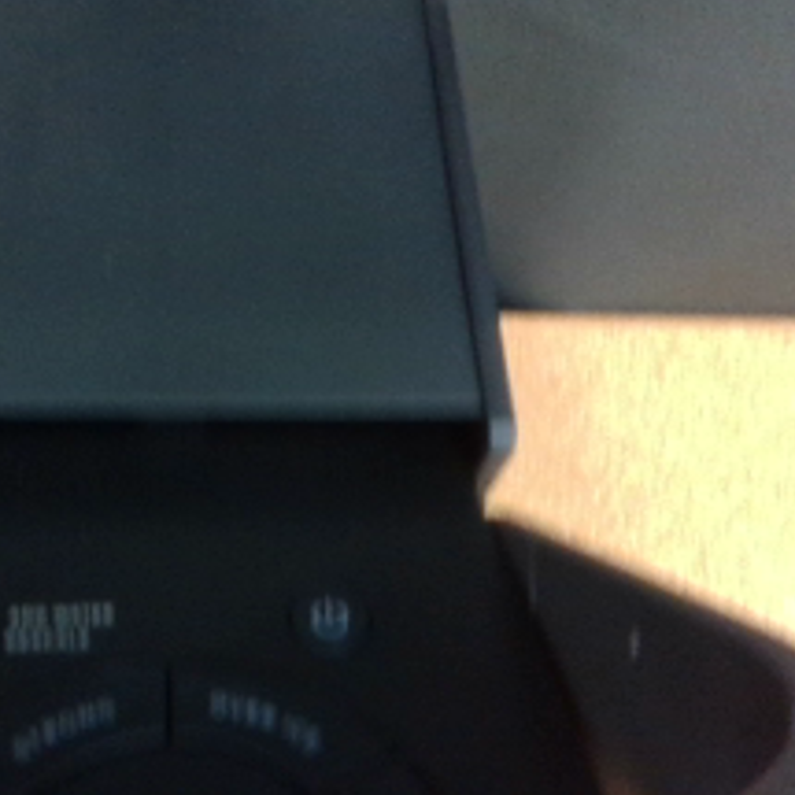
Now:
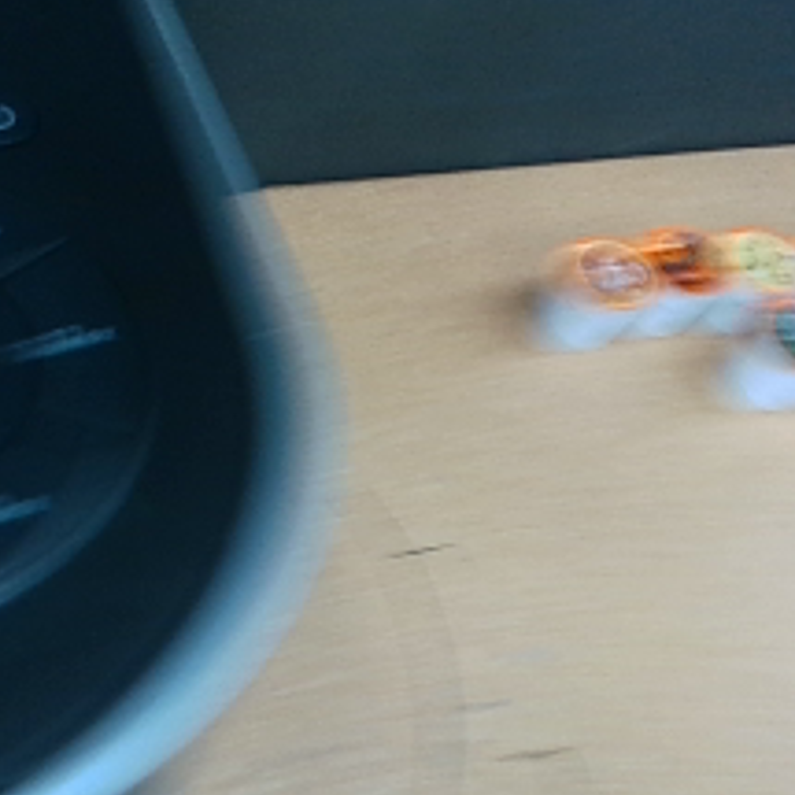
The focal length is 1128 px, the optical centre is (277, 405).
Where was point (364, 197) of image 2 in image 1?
[733, 347]
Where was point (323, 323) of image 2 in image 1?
[657, 495]
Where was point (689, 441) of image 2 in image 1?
out of view
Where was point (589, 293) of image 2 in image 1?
out of view
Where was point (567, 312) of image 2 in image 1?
out of view
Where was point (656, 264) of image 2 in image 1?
out of view
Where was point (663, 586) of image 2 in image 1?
out of view
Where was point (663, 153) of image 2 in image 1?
out of view
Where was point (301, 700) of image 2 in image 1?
out of view
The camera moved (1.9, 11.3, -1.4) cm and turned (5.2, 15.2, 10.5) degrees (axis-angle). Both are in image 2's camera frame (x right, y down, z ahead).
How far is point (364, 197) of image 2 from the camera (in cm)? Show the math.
Same point in image 1: (733, 347)
Lens distortion: small
Corrected for the turn = (733, 347) rotated by (-5.2, -15.2, -10.5) degrees = (405, 400)
Shift in y = 400 - 197 = 203 px
Pixels from centre = 400 - 405 = -5 px
Depth = (focal length · move down - pixels from centre · move ahead) / shift = (1128 · 11.3 - (-5) · (-1.4)) / 203 = (12746.4 - 7) / 203 = 12739.4 / 203 = 62.8 cm
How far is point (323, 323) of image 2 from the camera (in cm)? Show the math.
Same point in image 1: (657, 495)
Lens distortion: small
Corrected for the turn = (657, 495) rotated by (-5.2, -15.2, -10.5) degrees = (366, 550)
Shift in y = 550 - 323 = 227 px
Pixels from centre = 550 - 405 = 145 px
Depth = (focal length · move down - pixels from centre · move ahead) / shift = (1128 · 11.3 - 145 · (-1.4)) / 227 = (12746.4 - (-203)) / 227 = 12949.4 / 227 = 57.0 cm
